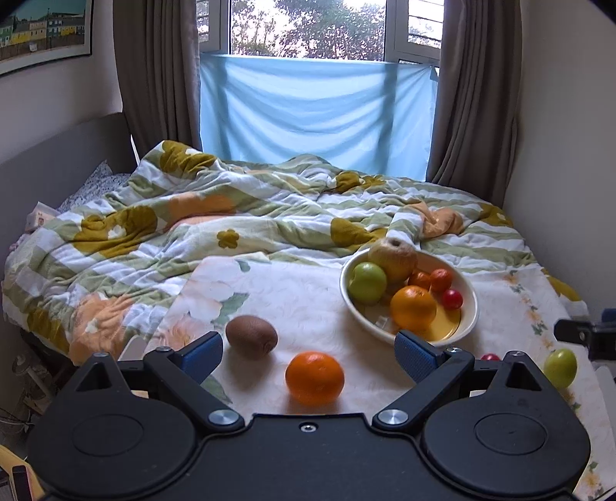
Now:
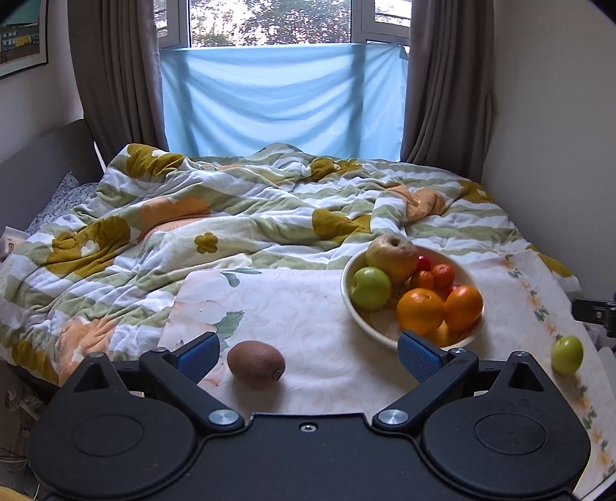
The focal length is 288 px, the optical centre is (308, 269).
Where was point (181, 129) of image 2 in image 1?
[216, 132]
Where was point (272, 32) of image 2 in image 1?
[312, 46]
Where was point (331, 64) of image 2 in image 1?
[364, 81]
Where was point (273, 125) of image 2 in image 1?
[305, 137]
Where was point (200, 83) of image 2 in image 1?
[237, 90]
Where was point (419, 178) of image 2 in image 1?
[440, 198]
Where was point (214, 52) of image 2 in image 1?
[252, 61]
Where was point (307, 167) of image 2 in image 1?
[333, 178]
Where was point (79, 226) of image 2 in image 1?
[109, 211]
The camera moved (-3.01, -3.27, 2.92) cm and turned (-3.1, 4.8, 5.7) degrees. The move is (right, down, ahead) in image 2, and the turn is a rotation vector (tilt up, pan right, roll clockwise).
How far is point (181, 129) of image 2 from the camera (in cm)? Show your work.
Match in image 1: (216, 132)
Lens distortion: too large to triangulate
Depth by eye ~ 134.5 cm
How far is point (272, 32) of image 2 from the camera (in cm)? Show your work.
Match in image 1: (312, 46)
Lens distortion: too large to triangulate
Depth by eye ~ 105.8 cm
